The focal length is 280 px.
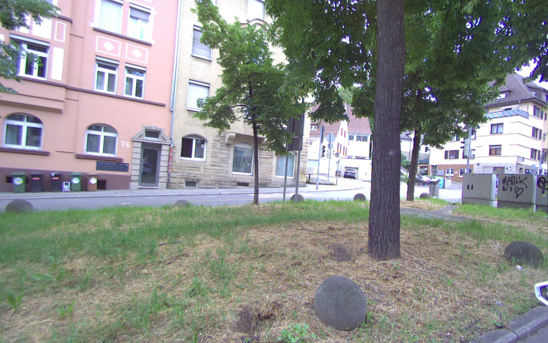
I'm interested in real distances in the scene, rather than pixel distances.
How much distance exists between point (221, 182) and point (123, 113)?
22.3 feet

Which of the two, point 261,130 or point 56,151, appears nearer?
point 261,130

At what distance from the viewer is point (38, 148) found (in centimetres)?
1380

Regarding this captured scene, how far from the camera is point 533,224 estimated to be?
7242 millimetres

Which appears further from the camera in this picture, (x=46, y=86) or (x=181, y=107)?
(x=181, y=107)

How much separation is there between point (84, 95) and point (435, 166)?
53648 millimetres

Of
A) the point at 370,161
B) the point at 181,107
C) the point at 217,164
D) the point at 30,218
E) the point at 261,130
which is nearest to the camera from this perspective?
the point at 370,161

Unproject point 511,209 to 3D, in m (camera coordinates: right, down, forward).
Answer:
(7.66, 1.12, 9.14)

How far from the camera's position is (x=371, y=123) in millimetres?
4106

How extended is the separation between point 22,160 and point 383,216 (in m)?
16.8

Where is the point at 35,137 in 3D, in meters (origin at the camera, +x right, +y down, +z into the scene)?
(-12.22, -1.75, 14.28)

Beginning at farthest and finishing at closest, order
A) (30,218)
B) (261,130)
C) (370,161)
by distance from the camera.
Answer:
1. (261,130)
2. (30,218)
3. (370,161)

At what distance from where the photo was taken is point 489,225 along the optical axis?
6301 mm

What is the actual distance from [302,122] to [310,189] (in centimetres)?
919

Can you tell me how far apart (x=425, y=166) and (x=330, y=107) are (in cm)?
5522

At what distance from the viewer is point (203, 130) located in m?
17.7

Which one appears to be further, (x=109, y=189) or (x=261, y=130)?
(x=109, y=189)

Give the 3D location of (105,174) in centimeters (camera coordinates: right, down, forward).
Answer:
(-916, 5, 1505)

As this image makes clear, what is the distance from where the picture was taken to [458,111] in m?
10.4

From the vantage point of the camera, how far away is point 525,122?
40.4 m

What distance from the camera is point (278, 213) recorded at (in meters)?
6.70

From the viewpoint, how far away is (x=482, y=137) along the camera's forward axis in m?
42.3

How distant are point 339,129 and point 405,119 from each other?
3851 centimetres
